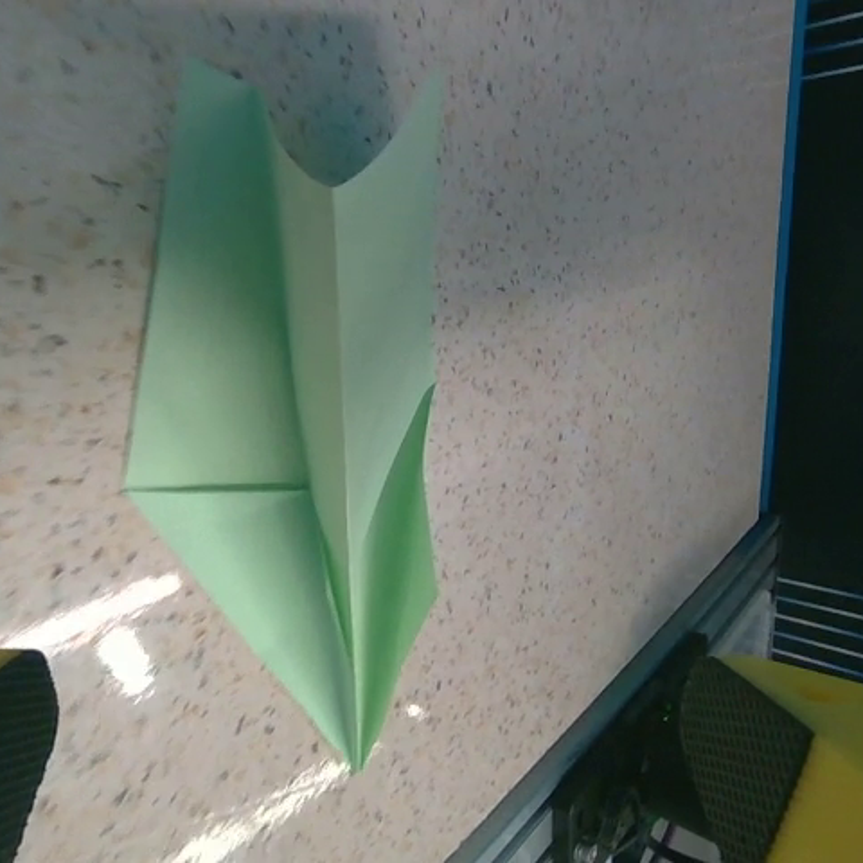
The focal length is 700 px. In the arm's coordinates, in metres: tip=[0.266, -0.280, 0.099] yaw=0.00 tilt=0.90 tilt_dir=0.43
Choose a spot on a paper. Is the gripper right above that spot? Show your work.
Paper: at (283, 396)
Spot straight below the gripper: (70, 553)
Gap right in the picture ~ 0.060 m
Gap up in the picture ~ 0.030 m
Picture right, in the arm's axes = (cos(yaw), sin(yaw)) = (cos(0.00), sin(0.00)) = (1.000, 0.000)
Picture up, in the arm's axes = (-sin(yaw), cos(yaw)) = (0.000, 1.000)
Move = gap right * picture right + gap up * picture up = 0.060 * (1.000, 0.000) + 0.030 * (0.000, 1.000) = (0.060, 0.030) m
New position = tip + move = (0.266, -0.280) + (0.060, 0.030) = (0.326, -0.250) m
Distance to move = sqrt(0.060**2 + 0.030**2) = 0.067 m
Lined up (within 0.02 m)? 0.067 >= 0.02, so no
